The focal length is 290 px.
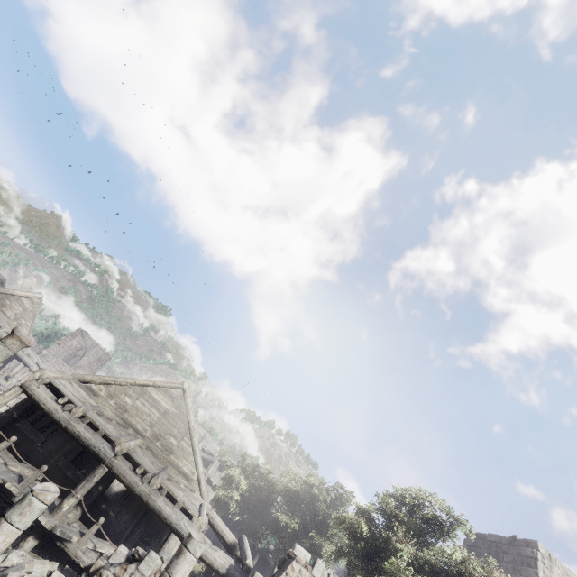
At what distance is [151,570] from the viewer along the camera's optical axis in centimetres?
809

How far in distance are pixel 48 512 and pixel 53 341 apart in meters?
45.5

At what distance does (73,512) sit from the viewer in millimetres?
10719

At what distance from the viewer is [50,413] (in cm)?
1095

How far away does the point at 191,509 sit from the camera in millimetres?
11078

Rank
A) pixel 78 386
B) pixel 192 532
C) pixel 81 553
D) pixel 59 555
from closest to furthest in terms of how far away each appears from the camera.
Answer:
pixel 192 532
pixel 81 553
pixel 59 555
pixel 78 386

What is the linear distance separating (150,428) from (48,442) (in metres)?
3.86

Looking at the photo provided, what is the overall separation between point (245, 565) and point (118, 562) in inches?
188

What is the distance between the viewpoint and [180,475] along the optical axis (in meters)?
13.2

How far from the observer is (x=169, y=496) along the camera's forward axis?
1257 cm

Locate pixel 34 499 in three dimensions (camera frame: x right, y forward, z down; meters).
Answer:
(-5.49, 6.25, 4.56)

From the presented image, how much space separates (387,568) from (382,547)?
1.59m

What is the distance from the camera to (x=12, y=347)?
24.5ft

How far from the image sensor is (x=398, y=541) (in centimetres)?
1092

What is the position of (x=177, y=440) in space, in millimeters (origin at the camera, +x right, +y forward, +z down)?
(-5367, 13906, 7323)

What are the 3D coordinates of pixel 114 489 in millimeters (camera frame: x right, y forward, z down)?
(-13610, 22625, 15802)

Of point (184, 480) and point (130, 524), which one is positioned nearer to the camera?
point (130, 524)

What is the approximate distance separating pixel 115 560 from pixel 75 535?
2283 millimetres

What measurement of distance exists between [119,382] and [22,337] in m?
7.69

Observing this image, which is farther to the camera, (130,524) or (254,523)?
(254,523)

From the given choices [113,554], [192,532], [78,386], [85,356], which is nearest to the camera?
[192,532]

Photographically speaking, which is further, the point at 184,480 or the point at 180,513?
the point at 184,480

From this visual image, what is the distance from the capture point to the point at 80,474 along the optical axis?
1175 centimetres
